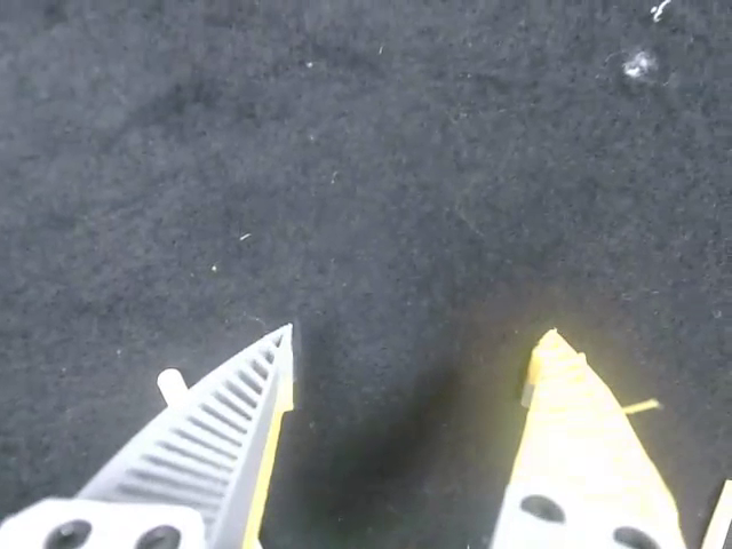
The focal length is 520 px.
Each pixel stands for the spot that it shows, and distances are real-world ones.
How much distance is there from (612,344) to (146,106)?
159 mm

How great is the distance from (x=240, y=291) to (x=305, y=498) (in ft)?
0.221

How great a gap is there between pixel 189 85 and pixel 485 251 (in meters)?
0.095

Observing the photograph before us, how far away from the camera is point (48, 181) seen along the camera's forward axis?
0.428 ft

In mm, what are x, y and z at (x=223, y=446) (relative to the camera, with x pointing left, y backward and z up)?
(24, -89, -29)

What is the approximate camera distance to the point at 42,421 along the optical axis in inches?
5.48

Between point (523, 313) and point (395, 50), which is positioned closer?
point (395, 50)

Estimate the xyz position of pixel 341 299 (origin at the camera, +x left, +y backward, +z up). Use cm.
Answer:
(0.7, -15.1, -0.7)

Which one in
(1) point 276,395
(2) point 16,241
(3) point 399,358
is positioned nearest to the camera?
(1) point 276,395

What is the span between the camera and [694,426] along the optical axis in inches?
7.32

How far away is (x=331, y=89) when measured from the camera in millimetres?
141

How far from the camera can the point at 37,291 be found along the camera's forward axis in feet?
0.440

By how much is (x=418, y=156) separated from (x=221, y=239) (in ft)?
0.198

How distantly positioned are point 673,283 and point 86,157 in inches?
7.17

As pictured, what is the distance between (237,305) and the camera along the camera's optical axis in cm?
14.5

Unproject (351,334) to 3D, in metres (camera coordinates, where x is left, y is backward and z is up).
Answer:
(0.004, -0.153, -0.018)

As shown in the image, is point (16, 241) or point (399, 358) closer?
point (16, 241)

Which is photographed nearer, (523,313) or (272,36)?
(272,36)

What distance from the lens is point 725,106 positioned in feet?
0.548

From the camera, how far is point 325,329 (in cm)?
15.1

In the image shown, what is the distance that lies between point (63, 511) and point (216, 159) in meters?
0.093

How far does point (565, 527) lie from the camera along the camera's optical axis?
7.0 cm

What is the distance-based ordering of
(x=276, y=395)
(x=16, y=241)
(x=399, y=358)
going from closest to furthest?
1. (x=276, y=395)
2. (x=16, y=241)
3. (x=399, y=358)
